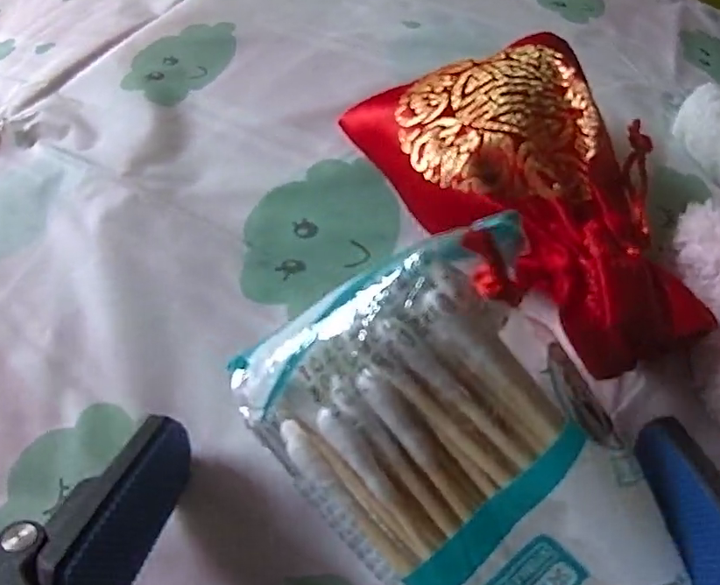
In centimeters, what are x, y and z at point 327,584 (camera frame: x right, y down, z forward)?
(-0.8, 6.1, 10.1)

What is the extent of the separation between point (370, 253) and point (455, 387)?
73 mm

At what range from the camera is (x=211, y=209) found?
0.159 meters

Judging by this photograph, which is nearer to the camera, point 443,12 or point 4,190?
point 4,190

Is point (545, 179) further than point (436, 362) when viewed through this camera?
Yes

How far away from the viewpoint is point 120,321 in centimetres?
13.6

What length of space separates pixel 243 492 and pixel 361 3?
231mm

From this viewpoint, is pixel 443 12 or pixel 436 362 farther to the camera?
pixel 443 12

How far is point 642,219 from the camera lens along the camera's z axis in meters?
0.125

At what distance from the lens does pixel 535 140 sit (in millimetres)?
127

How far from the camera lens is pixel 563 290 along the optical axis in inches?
4.56

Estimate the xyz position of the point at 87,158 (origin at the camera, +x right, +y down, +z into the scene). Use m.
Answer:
(-0.100, -0.047, 0.172)

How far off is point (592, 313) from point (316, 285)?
72 millimetres

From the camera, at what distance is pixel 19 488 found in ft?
0.354

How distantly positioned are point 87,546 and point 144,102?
170mm

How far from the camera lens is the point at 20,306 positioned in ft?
0.451

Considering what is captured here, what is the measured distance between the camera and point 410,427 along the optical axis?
0.083 meters

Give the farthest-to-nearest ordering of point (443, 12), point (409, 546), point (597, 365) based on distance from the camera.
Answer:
1. point (443, 12)
2. point (597, 365)
3. point (409, 546)

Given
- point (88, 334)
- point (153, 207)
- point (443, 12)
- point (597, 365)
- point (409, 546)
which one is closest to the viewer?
point (409, 546)

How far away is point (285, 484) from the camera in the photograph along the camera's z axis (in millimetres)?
113

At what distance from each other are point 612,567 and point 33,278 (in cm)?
16.6

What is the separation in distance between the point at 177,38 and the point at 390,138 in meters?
0.140

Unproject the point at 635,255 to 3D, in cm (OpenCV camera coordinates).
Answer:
(6.3, -0.8, 11.2)
